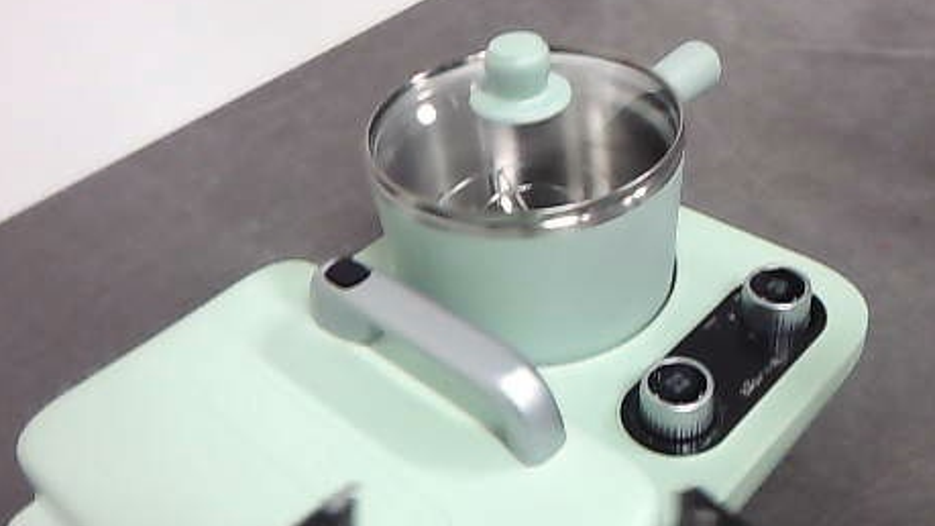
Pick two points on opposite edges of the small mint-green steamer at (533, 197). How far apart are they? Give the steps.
Real size ~ 14.5 cm
Endpoints: (373, 184), (677, 209)
Size in the image = sqrt((677 - 373)**2 + (209 - 184)**2) = 305 px
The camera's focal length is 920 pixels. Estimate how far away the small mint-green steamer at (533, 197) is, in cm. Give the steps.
Depth = focal length * real size / size in the image = 920 * 14.5 / 305 = 43.7 cm
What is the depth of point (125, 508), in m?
0.377
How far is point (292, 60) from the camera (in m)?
0.844
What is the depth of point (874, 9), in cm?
82.3
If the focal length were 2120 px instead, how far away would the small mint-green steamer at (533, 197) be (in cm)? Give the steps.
Depth = focal length * real size / size in the image = 2120 * 14.5 / 305 = 100.8 cm
